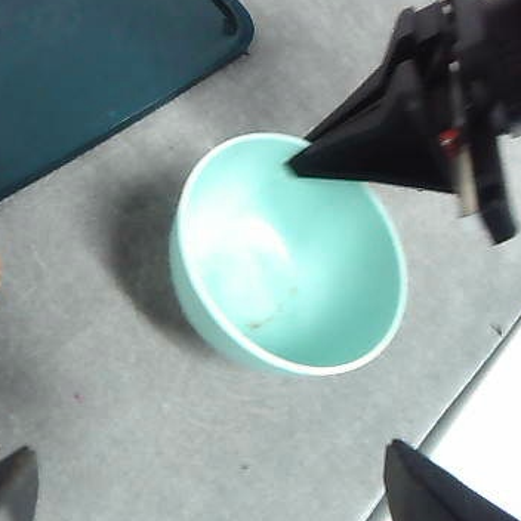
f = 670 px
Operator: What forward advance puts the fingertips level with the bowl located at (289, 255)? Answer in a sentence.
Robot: Measured along the approach axis, the fingertips are short of the bowl by 26.0 cm.
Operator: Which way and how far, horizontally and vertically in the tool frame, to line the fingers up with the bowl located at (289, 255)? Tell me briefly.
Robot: Move the gripper 4.2 cm right and 3.7 cm down.
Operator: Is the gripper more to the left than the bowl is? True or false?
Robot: true
